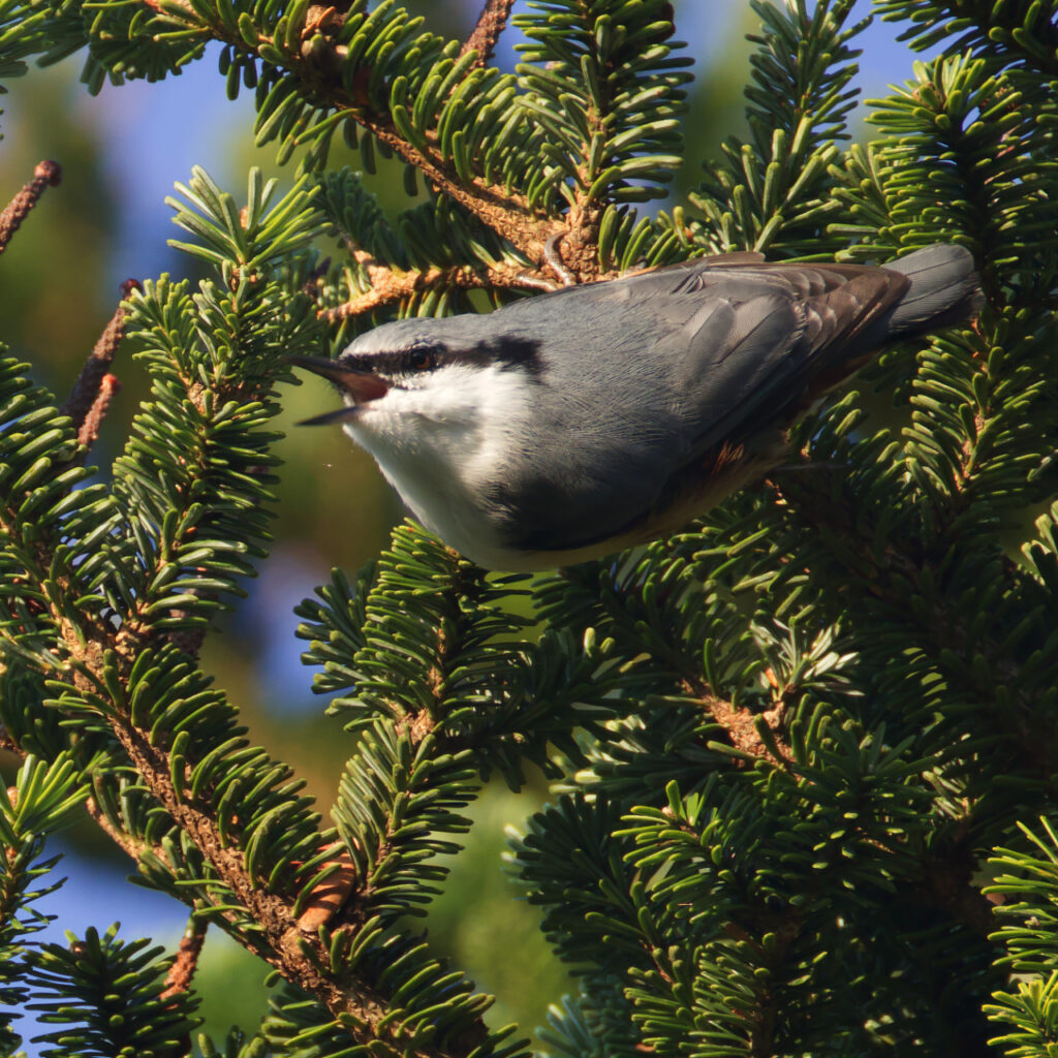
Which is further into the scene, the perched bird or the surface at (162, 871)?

The perched bird.

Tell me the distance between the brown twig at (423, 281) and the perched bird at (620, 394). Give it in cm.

4.3 centimetres.

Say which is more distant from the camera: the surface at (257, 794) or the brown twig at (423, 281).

The brown twig at (423, 281).

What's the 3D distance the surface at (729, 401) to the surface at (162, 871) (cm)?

14.5 centimetres.

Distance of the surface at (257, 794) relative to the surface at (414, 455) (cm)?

8.8 centimetres.

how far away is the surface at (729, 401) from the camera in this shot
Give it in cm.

32.5 centimetres.

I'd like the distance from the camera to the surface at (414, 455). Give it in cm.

31.1 centimetres.

